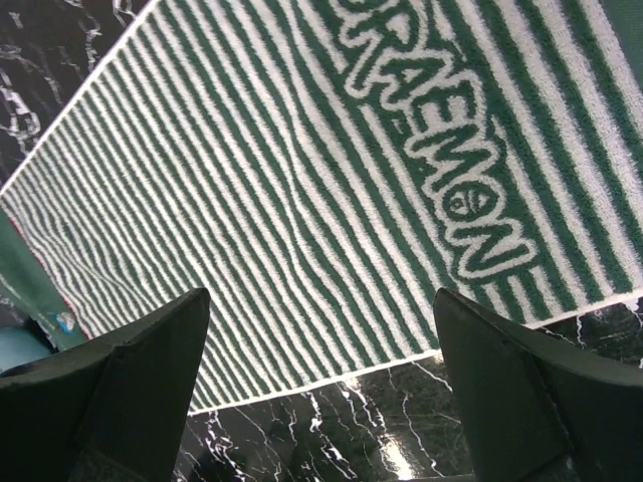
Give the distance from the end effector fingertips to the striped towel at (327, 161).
16.5 centimetres.

